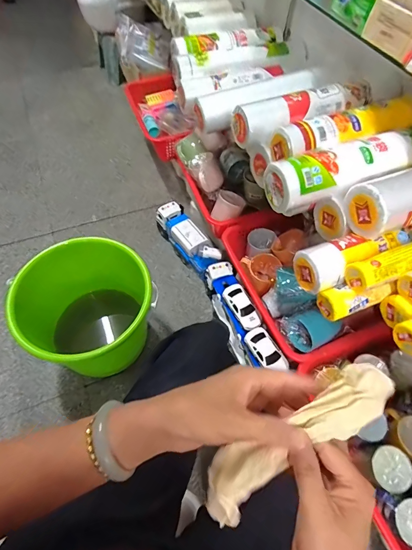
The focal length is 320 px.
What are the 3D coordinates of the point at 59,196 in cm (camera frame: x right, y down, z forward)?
(-61.0, -32.8, 133.3)

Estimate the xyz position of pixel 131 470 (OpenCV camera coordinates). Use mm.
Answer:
(-66, 172, 283)

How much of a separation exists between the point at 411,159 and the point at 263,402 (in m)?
0.485

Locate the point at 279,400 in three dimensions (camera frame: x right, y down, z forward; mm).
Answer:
(74, 127, 323)

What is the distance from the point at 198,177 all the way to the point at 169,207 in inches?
6.99

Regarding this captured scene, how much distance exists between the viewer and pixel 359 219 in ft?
1.671

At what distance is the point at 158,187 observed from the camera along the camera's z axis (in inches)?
54.34

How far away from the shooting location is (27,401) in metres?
0.882

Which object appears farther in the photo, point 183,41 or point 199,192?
point 199,192

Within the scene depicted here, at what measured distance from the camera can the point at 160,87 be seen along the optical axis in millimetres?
1451

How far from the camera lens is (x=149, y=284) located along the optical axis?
754 millimetres

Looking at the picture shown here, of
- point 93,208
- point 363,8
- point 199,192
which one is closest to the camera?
point 363,8

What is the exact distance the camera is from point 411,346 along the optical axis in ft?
1.436

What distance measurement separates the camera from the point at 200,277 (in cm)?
112.0

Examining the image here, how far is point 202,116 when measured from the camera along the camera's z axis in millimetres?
676

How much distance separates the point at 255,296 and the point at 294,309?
114mm

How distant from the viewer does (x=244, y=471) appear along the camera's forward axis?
0.278 meters

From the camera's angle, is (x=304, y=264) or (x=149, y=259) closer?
(x=304, y=264)

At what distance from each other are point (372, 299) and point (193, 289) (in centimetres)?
66.9

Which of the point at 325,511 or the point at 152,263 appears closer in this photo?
the point at 325,511

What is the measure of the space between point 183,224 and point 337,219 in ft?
2.121

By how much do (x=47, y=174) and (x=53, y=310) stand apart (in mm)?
761

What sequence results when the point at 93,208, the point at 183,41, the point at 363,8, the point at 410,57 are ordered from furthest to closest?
1. the point at 93,208
2. the point at 183,41
3. the point at 363,8
4. the point at 410,57
